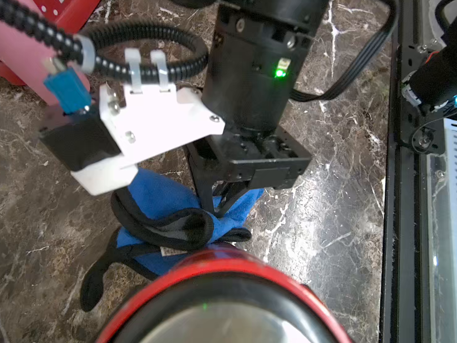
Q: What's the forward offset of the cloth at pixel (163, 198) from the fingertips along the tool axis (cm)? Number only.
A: 10.2
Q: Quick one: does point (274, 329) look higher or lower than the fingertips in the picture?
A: lower
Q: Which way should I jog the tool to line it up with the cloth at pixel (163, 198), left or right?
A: left
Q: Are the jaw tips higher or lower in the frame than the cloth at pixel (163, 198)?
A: lower
